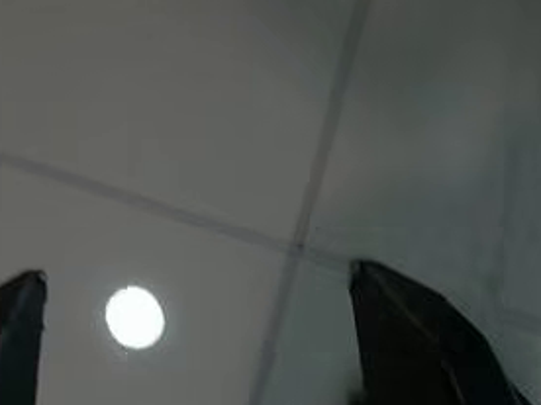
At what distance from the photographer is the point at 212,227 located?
0.772 m

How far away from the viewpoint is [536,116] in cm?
87.9

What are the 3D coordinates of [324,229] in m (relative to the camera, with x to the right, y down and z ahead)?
(0.050, 0.025, 0.787)

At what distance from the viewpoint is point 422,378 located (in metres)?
0.091

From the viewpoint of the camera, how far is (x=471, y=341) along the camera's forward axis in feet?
0.288

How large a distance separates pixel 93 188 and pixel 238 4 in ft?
0.820

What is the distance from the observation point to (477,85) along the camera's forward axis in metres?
0.871

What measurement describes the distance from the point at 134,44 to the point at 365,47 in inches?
9.46

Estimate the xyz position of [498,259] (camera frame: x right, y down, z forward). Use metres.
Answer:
(0.218, 0.054, 0.824)

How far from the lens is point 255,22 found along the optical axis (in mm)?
842

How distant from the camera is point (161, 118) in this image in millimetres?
803

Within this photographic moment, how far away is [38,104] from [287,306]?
319 mm

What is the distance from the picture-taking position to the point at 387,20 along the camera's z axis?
2.846ft

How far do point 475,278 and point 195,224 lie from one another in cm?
27.3

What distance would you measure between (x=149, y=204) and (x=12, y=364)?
69.1 cm

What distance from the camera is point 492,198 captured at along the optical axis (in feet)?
2.769

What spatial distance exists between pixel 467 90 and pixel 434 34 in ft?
0.227

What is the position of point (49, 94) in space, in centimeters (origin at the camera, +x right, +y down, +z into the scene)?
(-22.3, -11.1, 79.1)
